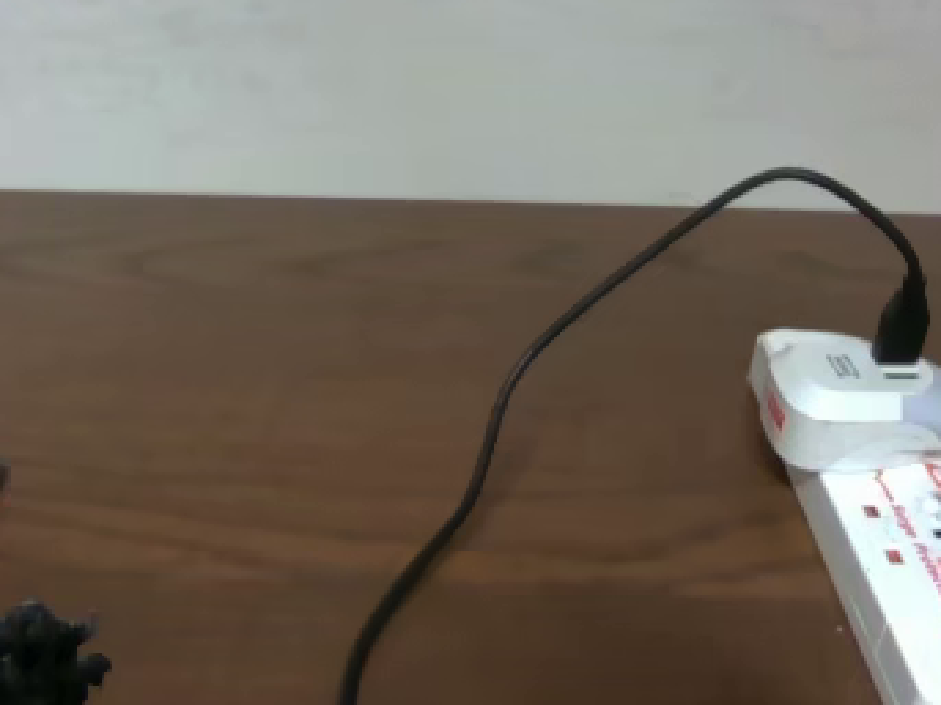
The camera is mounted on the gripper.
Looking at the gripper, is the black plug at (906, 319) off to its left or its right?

right

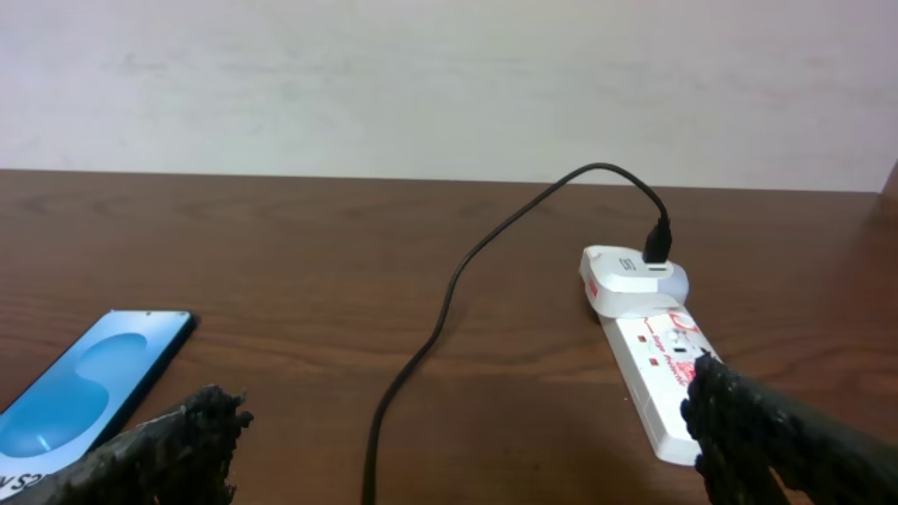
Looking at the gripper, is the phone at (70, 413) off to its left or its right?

left

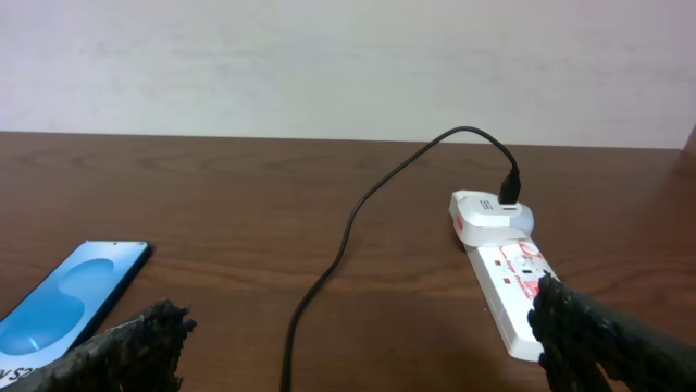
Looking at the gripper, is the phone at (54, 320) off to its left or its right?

left

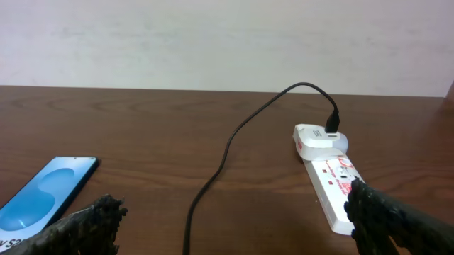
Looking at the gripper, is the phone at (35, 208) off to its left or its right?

left

